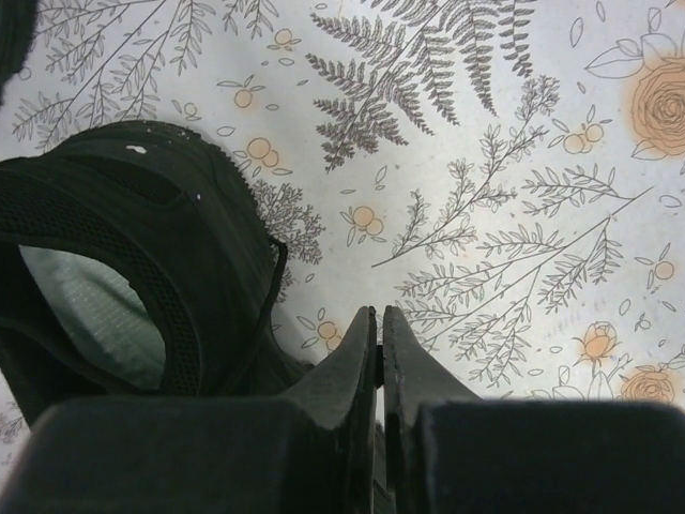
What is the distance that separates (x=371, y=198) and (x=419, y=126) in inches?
1.59

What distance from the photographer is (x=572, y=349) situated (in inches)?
8.82

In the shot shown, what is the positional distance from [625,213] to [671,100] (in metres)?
0.06

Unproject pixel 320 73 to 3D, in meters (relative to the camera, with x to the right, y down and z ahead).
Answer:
(-0.010, -0.086, 0.219)

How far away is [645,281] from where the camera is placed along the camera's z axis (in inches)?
8.42

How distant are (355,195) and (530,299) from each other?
0.10m

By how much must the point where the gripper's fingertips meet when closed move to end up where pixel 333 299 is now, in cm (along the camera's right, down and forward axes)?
(-1.7, 0.1, 8.7)

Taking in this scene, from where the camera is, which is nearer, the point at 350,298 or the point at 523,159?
the point at 523,159

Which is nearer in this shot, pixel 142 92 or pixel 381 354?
pixel 381 354

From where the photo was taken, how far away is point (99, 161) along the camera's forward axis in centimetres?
17.1

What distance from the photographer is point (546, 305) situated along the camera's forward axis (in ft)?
0.73

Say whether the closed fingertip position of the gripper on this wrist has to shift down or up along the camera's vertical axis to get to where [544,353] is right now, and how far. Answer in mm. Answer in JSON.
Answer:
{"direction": "down", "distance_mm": 29}

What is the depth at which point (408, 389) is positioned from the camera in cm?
8.1

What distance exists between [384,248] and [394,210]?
20mm

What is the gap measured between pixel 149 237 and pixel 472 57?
158 mm

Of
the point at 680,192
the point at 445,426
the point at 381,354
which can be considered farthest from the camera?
the point at 680,192

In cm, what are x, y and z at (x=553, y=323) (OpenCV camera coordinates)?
(10.6, 3.4, 22.3)

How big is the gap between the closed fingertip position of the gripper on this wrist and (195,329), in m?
0.06

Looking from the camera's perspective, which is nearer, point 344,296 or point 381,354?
point 381,354

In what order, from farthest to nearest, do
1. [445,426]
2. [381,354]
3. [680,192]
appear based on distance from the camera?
[680,192] > [381,354] > [445,426]

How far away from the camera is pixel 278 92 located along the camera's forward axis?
8.77 inches

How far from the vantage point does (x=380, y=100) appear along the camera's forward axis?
8.55 inches

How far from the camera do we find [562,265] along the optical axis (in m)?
0.22

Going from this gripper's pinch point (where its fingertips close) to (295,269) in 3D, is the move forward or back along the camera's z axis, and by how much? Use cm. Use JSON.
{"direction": "forward", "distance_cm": 8.7}

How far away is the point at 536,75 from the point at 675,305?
5.20 inches

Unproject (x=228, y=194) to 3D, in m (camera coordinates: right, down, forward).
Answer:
(-0.051, -0.028, 0.215)

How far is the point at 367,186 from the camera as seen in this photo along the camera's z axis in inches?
8.84
